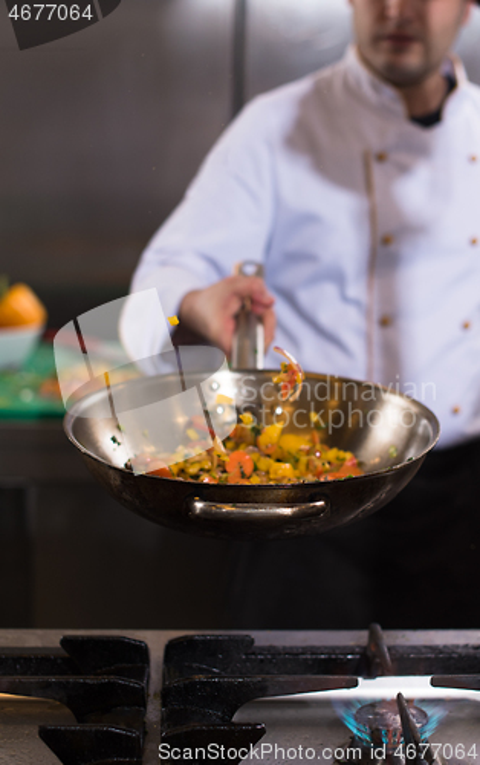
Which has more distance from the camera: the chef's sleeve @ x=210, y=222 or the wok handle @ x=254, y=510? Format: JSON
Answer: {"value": "chef's sleeve"}
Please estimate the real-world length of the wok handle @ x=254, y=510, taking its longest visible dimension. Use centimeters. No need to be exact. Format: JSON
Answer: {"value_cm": 11}
